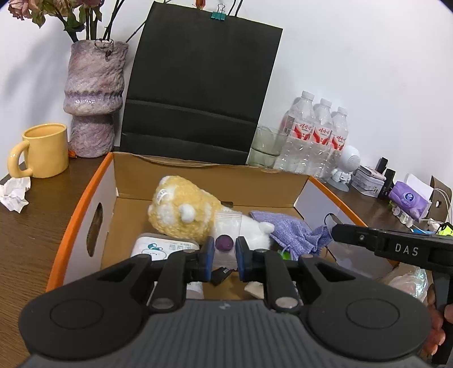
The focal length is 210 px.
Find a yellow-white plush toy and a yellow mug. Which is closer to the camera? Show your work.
Yellow-white plush toy: pixel (181, 211), depth ≈ 16.3 cm
Yellow mug: pixel (51, 143), depth ≈ 25.7 cm
Depths: 16.3 < 25.7
Answer: yellow-white plush toy
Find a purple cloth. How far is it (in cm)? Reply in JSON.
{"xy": [293, 234], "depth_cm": 23.7}
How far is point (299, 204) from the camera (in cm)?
37.4
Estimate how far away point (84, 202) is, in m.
0.15
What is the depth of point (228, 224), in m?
0.21
